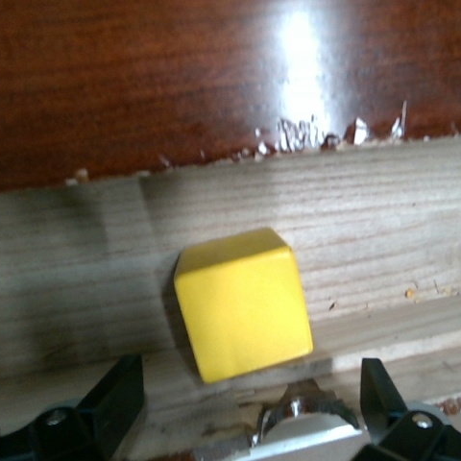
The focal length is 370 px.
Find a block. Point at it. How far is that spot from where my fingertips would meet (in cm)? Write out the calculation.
Where the fingertips would meet: pixel (255, 367), depth ≈ 16.4 cm
Block: pixel (237, 282), depth ≈ 14.8 cm
Forward = object depth - fingertip depth = 14.8 - 16.4 = -1.6 cm
Right of the fingertips ≈ -0.6 cm
Down from the fingertips ≈ -4.0 cm
Total distance = √(forward² + right² + down²) = √((-1.6)² + (-0.6)² + (-4.0)²) = 4.3 cm
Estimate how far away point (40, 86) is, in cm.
9.1
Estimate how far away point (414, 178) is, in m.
0.207
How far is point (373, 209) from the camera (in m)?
0.205
